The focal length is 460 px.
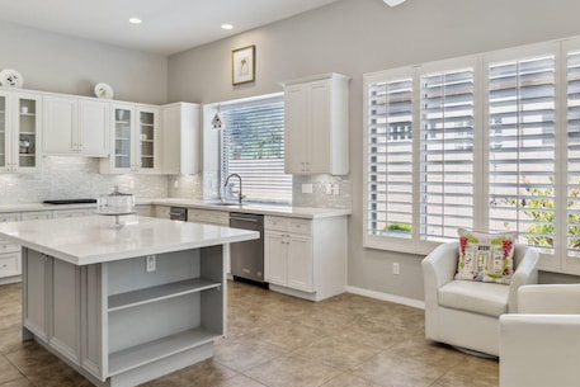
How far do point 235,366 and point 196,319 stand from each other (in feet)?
1.48

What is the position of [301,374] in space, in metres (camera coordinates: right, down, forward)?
(0.07, 1.18, 3.09)

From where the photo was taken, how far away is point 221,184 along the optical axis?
274 inches

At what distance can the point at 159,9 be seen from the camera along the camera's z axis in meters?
5.25

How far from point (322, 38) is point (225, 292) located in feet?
10.6

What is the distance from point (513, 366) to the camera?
2187 millimetres

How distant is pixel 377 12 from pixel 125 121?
12.7 feet

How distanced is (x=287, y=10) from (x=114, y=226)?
10.6ft

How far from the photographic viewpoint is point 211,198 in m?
6.88

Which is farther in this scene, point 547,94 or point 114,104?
point 114,104

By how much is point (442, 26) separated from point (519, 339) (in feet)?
10.0

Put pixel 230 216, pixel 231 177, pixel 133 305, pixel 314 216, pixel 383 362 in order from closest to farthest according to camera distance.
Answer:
pixel 133 305, pixel 383 362, pixel 314 216, pixel 230 216, pixel 231 177

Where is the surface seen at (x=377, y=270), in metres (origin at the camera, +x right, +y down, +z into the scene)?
(0.90, 0.80, 4.85)

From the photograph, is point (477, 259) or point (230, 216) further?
point (230, 216)

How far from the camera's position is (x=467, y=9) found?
13.4ft

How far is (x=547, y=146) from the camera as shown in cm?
360

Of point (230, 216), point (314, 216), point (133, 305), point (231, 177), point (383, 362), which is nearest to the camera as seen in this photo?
point (133, 305)

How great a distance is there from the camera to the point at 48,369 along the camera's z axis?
3112mm

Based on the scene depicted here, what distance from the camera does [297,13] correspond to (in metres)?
5.38

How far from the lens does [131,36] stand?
629cm

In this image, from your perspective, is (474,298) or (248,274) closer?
(474,298)

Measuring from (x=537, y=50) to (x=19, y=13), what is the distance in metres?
5.52

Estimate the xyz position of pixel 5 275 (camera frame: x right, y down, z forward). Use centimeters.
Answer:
(-327, 94, 530)
